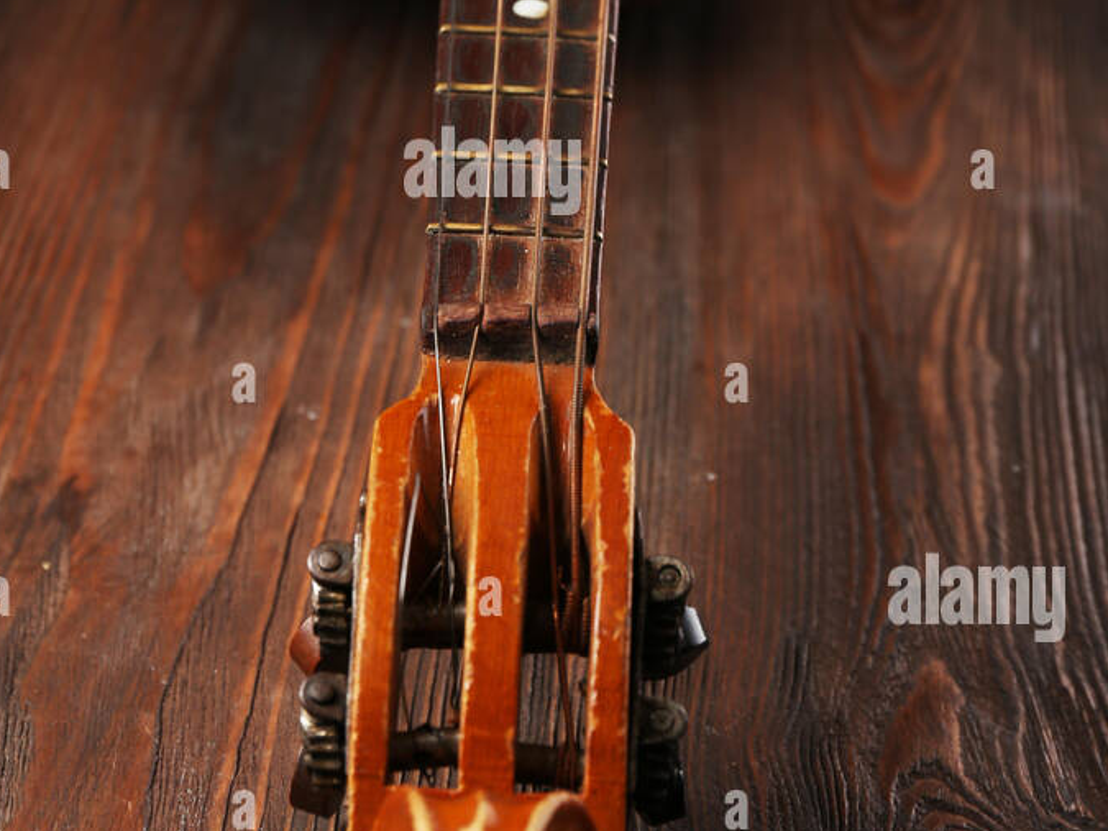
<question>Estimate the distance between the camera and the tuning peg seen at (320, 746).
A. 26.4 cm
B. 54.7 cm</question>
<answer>B.</answer>
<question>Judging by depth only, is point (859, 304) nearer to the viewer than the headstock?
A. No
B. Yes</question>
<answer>A.</answer>
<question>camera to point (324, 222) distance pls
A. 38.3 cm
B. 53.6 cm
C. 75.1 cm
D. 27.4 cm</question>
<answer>C.</answer>
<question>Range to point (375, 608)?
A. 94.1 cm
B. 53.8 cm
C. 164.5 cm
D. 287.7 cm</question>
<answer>B.</answer>
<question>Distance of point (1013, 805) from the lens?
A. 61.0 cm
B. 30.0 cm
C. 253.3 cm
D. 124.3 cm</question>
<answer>A.</answer>
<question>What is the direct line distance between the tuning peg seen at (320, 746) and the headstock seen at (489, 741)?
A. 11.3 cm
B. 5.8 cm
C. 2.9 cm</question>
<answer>C.</answer>
